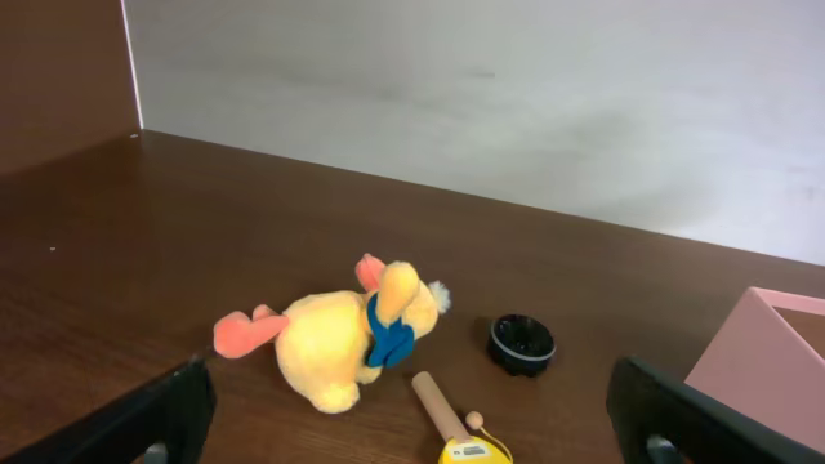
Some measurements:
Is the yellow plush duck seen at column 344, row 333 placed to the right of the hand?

no

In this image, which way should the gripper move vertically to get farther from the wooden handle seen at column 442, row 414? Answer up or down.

up

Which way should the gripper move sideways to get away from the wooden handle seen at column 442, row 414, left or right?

left

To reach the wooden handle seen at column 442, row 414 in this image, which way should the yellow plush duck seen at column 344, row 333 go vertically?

down

